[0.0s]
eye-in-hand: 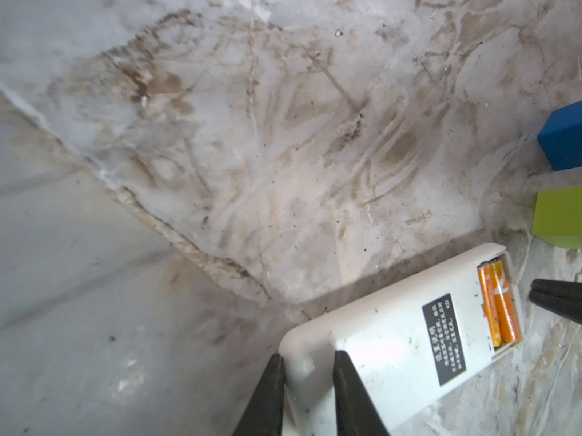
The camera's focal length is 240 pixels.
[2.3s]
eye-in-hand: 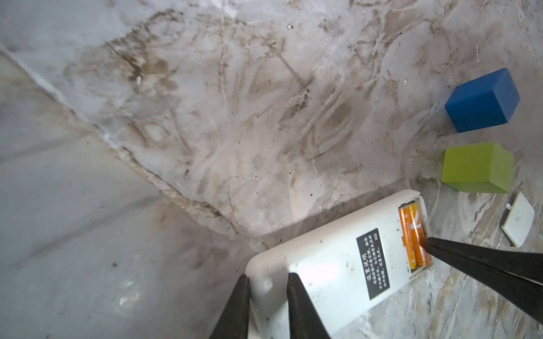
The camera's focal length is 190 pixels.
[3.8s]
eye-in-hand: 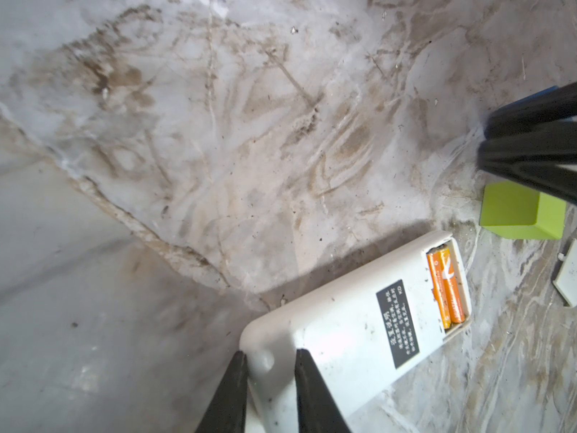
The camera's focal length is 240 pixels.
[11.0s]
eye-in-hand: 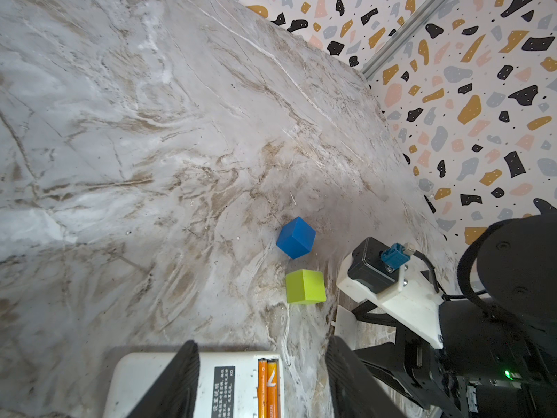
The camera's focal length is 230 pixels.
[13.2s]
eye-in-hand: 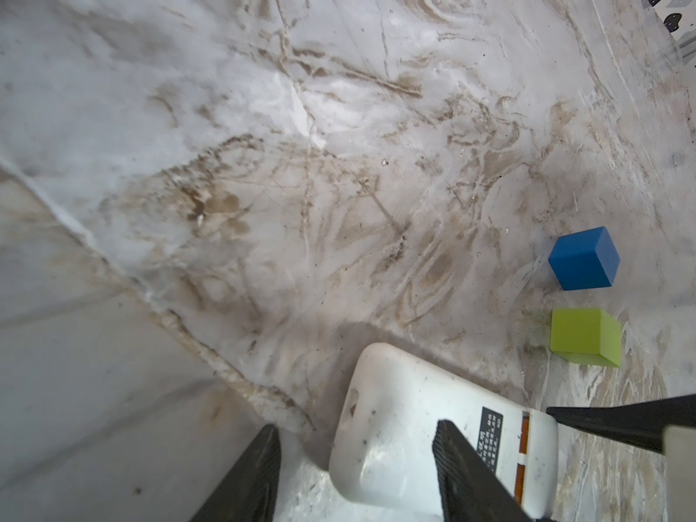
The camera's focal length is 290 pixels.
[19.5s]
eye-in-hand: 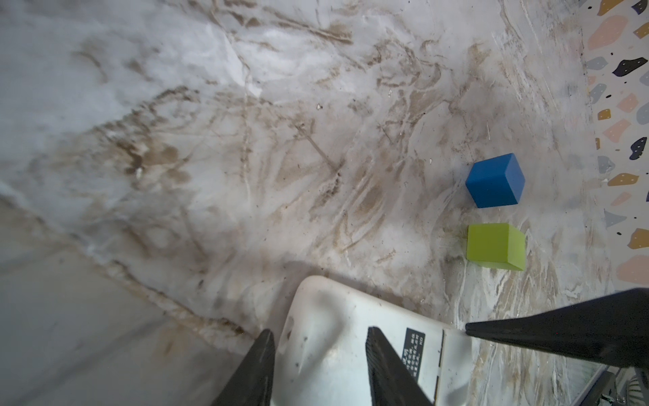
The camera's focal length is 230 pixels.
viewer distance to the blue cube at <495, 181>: 18.7 centimeters
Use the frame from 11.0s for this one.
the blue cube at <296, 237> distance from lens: 26.0 centimeters
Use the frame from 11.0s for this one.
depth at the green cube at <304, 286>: 24.0 centimeters
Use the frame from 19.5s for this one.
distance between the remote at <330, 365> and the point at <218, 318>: 5.3 centimeters
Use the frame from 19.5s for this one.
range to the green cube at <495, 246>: 17.9 centimeters
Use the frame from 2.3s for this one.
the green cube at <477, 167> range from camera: 14.5 centimeters
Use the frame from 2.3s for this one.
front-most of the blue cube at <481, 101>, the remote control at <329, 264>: the remote control
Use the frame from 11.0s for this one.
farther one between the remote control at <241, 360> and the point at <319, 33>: the point at <319, 33>
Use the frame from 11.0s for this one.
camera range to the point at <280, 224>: 29.5 centimeters
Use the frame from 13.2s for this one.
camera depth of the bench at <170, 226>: 10.4 centimeters
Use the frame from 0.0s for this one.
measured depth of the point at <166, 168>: 9.9 centimeters
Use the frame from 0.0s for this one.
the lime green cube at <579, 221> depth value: 13.2 centimeters
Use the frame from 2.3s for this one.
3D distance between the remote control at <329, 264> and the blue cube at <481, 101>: 17.3 centimeters
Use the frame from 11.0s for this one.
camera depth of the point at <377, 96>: 80.3 centimeters
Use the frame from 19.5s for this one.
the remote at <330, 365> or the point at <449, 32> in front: the remote at <330, 365>
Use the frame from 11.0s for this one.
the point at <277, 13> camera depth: 55.4 centimeters
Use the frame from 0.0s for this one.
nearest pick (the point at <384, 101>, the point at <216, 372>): the point at <216, 372>
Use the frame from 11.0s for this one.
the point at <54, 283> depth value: 14.7 centimeters
